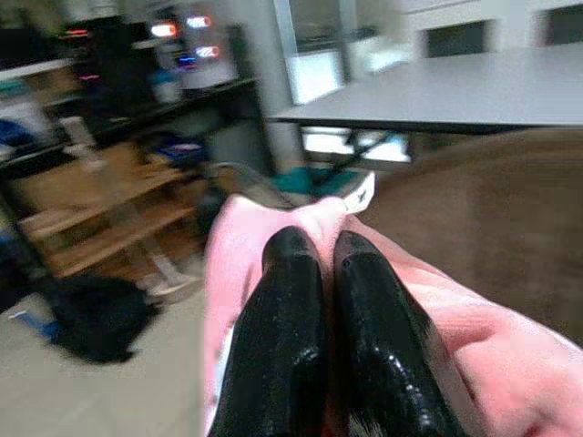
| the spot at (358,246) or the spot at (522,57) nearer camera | the spot at (358,246) |
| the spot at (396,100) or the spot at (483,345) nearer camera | the spot at (483,345) |
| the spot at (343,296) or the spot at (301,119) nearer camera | the spot at (343,296) |
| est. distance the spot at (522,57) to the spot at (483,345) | 108.4 cm |
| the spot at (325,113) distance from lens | 89.1 cm |
